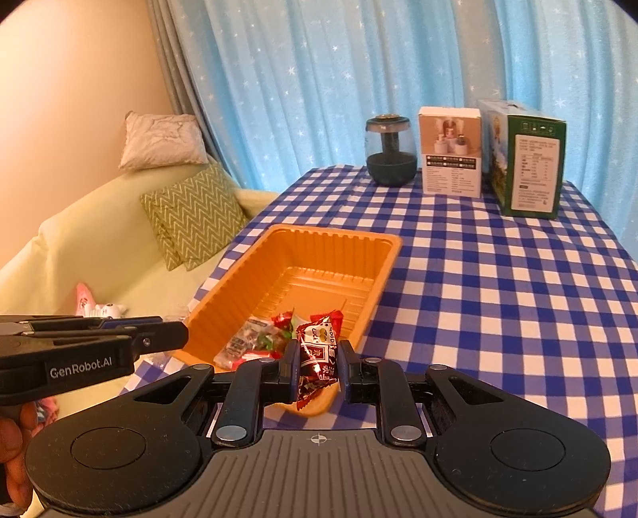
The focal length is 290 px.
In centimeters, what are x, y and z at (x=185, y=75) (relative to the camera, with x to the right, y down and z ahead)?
(-67.9, -102.6, 115.7)

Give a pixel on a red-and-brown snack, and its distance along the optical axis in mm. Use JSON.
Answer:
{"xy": [318, 355], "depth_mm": 133}

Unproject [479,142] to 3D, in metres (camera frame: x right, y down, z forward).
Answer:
(0.327, -0.272, 0.499)

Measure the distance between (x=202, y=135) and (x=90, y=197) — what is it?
670mm

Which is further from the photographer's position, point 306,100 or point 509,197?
point 306,100

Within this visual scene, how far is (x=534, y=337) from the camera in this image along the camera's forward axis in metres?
0.292

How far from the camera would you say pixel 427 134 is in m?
0.543

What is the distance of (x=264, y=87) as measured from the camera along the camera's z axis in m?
1.069

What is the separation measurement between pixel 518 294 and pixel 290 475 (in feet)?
1.377

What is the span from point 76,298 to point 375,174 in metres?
1.287

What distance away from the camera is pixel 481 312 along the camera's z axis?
0.346m

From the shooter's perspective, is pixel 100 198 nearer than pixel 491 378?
No

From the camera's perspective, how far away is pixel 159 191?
1160mm

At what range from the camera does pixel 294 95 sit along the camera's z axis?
38.53 inches

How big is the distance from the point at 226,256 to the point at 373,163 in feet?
1.320

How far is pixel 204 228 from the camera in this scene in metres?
1.221

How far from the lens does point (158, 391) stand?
0.074 meters

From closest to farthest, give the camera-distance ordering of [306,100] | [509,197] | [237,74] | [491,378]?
[491,378] < [509,197] < [306,100] < [237,74]
